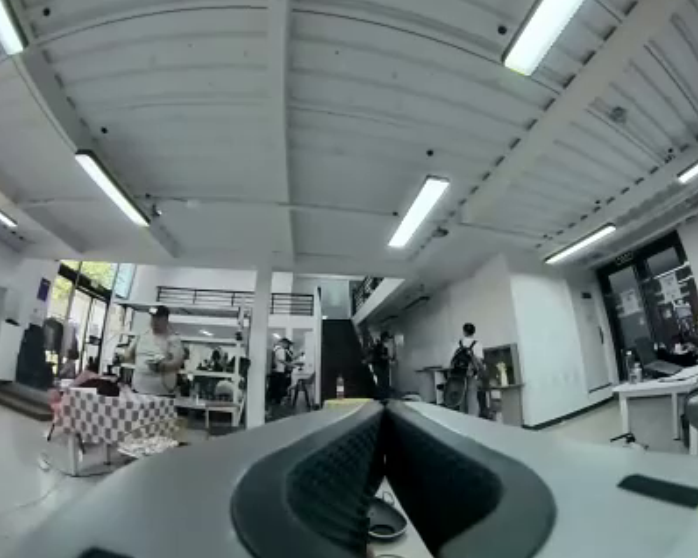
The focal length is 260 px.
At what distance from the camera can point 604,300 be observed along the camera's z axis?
3.869m

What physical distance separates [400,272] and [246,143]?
3.084 meters

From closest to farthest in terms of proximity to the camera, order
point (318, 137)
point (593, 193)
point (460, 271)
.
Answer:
point (318, 137), point (593, 193), point (460, 271)

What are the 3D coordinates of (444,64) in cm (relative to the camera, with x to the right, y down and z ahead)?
(59.9, -143.7, 138.3)

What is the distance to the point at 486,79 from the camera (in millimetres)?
1433

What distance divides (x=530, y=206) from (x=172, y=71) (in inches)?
149.91

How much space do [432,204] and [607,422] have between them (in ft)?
13.320

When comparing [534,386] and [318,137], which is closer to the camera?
[318,137]

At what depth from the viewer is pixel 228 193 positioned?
276.0cm

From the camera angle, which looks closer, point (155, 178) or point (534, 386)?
point (155, 178)

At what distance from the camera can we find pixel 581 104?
50.32 inches

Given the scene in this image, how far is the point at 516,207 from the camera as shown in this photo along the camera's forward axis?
282.1cm

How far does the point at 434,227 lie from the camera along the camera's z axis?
3.347 meters

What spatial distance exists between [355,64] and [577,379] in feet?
16.999

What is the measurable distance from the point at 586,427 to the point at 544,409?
67.1cm

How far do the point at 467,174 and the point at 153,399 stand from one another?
3.561 m

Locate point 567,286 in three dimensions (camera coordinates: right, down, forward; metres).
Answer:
(3.859, 0.157, 3.772)

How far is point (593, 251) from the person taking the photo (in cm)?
357.1

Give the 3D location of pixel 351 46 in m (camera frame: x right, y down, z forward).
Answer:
(-0.021, -1.457, 1.337)

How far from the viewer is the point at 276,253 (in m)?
4.182

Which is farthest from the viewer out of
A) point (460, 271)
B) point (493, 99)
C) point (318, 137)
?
point (460, 271)

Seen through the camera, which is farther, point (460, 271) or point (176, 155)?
point (460, 271)

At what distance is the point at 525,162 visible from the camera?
1.914 meters
